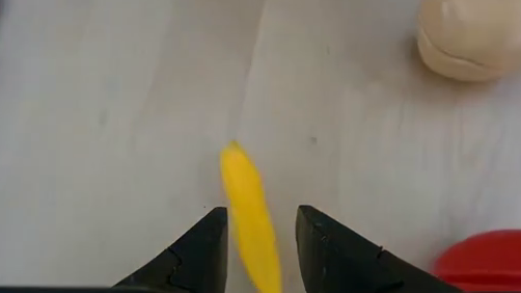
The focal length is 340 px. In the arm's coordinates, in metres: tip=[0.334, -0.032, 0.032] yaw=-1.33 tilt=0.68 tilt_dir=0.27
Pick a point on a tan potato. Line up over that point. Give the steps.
Tan potato: pixel (486, 17)
Where the gripper would land: (252, 237)
Offset right in the picture ≈ 0.096 m
Offset up in the picture ≈ 0.082 m
Picture right, in the arm's axes = (cos(yaw), sin(yaw)) = (cos(-1.33), sin(-1.33)) = (0.238, -0.971)
Picture up, in the arm's axes = (-sin(yaw), cos(yaw)) = (0.971, 0.238)
Move = offset right × picture right + offset up × picture up = 0.096 × (0.238, -0.971) + 0.082 × (0.971, 0.238) = (0.102, -0.074) m
Target = tip + move = (0.334, -0.032) + (0.102, -0.074) = (0.436, -0.106) m
Length of the move = √(0.102² + (-0.074)²) = 0.126 m
Lined up to begin with (within 0.02 m)? 0.126 ≥ 0.02, so no
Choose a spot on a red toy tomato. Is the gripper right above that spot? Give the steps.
Red toy tomato: pixel (502, 261)
Where the gripper would land: (252, 237)
Offset right in the picture ≈ 0.085 m
Offset up in the picture ≈ -0.012 m
Picture right, in the arm's axes = (cos(yaw), sin(yaw)) = (cos(-1.33), sin(-1.33)) = (0.238, -0.971)
Picture up, in the arm's axes = (-sin(yaw), cos(yaw)) = (0.971, 0.238)
Move = offset right × picture right + offset up × picture up = 0.085 × (0.238, -0.971) + (-0.012) × (0.971, 0.238) = (0.009, -0.085) m
Target = tip + move = (0.334, -0.032) + (0.009, -0.085) = (0.343, -0.117) m
Length of the move = √(0.009² + (-0.085)²) = 0.085 m
Lined up (within 0.02 m)? 0.085 ≥ 0.02, so no
